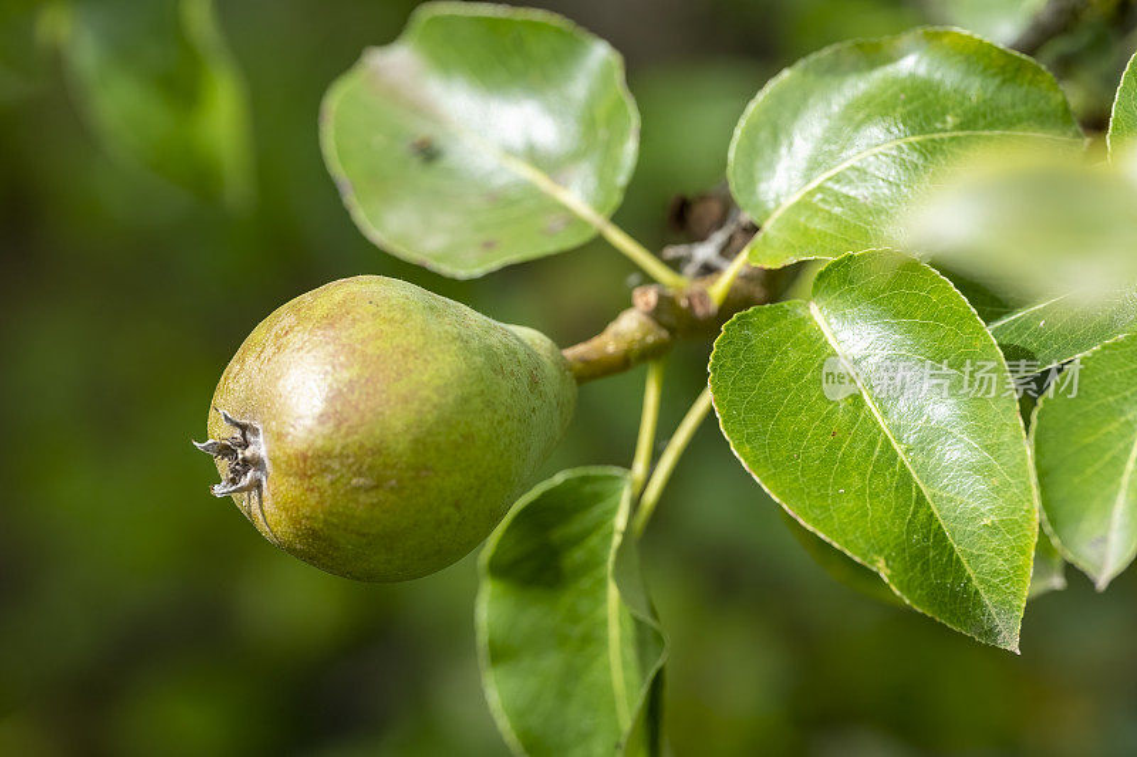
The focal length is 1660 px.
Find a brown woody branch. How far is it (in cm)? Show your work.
Pixel: (665, 321)
Endpoints: (569, 364), (782, 273)
Size in the image = sqrt((782 - 569)^2 + (364 - 273)^2) = 232 px
Real size: about 4.1 cm
Distance from the camera = focal length * real size / size in the image = 1660 * 4.1 / 232 = 29.3 cm
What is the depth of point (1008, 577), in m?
0.238
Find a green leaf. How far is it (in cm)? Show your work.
Pixel: (890, 436)
Endpoints: (793, 303), (1018, 635)
Size in the image = sqrt((1018 - 793)^2 + (635 - 303)^2) = 401 px
Real size: about 6.0 cm
Distance from the camera = focal length * real size / size in the image = 1660 * 6.0 / 401 = 24.8 cm
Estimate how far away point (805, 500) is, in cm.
24.6
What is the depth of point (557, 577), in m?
0.310
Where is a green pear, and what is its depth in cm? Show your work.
Pixel: (385, 426)
Endpoints: (203, 449), (573, 398)
Size in the image = sqrt((573 - 203)^2 + (449 - 398)^2) = 373 px
Real size: about 5.5 cm
Distance from the camera = focal length * real size / size in the image = 1660 * 5.5 / 373 = 24.5 cm
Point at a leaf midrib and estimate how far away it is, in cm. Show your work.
Pixel: (906, 460)
Endpoints: (812, 301), (1011, 639)
Size in the image = sqrt((1011 - 812)^2 + (639 - 301)^2) = 392 px
Real size: about 6.3 cm
Distance from the camera = focal length * real size / size in the image = 1660 * 6.3 / 392 = 26.7 cm
